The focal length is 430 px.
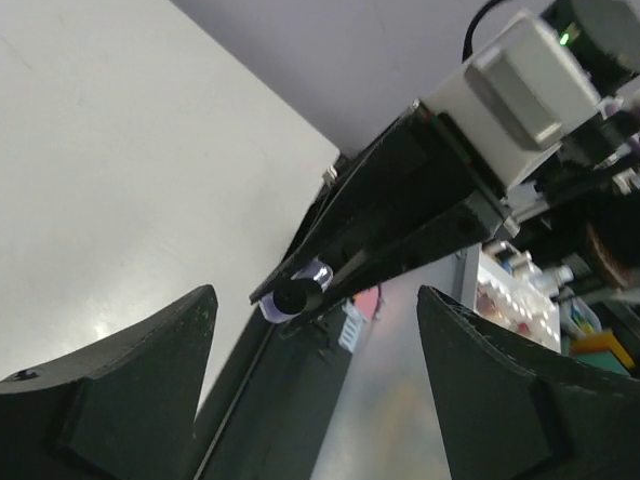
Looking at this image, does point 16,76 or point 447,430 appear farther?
point 16,76

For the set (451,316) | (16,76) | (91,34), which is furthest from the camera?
(91,34)

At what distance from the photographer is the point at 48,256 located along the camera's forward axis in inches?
18.07

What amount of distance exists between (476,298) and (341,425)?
390 millimetres

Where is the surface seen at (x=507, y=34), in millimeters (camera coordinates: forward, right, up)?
(146, 65, 71)

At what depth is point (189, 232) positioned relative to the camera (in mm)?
570

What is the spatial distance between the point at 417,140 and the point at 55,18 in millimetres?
618

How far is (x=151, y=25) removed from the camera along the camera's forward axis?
67.2 cm

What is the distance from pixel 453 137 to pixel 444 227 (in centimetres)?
4.1

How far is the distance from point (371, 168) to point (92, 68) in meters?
0.544

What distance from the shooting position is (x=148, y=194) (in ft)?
1.826

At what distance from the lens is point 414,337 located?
735 millimetres

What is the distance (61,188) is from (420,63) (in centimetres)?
56.8

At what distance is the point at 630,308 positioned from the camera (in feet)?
9.240

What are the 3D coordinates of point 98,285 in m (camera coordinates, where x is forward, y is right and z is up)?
(0.478, -0.251, -0.052)

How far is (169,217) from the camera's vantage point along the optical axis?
0.560 m

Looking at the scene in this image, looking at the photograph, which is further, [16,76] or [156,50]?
[156,50]

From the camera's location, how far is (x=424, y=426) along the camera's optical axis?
0.669 meters

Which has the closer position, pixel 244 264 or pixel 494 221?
pixel 494 221

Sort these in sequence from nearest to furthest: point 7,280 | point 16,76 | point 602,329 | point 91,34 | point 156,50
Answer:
point 7,280
point 16,76
point 91,34
point 156,50
point 602,329

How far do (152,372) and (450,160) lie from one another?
0.155 metres

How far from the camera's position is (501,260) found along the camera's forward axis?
36.81 inches

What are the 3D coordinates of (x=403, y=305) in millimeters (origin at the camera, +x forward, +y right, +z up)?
(751, 148, -116)
